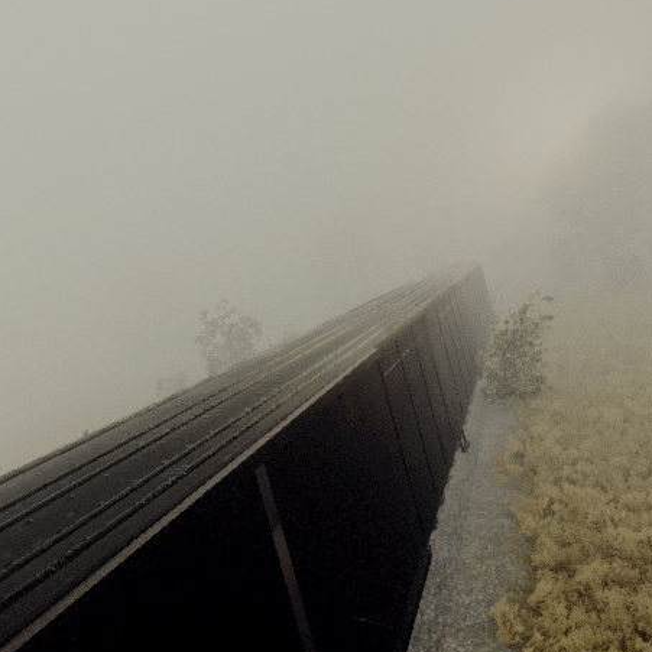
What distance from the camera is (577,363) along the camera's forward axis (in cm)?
2132

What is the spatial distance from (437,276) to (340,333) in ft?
38.7

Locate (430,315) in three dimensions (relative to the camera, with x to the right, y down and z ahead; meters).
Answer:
(2.76, -0.29, 12.51)

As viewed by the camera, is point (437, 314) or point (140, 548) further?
point (437, 314)

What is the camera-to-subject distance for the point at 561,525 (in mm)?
10150

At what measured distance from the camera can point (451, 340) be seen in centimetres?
1456

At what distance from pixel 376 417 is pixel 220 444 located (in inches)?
143

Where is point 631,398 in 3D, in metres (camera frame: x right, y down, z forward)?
(10.34, 2.42, 16.28)

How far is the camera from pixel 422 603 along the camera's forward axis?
869 cm

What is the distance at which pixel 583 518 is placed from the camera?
34.1 ft

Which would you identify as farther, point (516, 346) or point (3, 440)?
point (3, 440)

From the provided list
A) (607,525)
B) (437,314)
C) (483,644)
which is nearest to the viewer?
(483,644)

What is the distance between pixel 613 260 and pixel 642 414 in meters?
24.4

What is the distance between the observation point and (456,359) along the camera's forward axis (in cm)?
1454

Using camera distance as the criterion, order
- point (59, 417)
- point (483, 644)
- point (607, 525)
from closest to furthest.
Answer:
1. point (483, 644)
2. point (607, 525)
3. point (59, 417)

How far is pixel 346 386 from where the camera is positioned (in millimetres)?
6189

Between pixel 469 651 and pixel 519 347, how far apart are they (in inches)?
447

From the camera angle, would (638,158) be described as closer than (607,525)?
No
